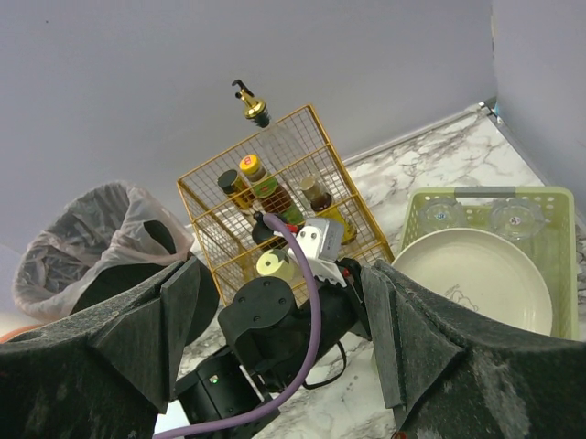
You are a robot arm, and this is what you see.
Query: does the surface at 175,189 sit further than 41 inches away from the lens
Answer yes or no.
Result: no
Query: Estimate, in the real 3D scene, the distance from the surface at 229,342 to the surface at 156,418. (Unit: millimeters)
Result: 207 millimeters
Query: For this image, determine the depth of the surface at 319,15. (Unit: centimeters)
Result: 57.6 centimeters
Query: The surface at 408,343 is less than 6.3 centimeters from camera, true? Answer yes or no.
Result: no
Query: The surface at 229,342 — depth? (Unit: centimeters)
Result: 30.7 centimeters
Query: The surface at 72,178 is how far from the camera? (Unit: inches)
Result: 30.1 inches
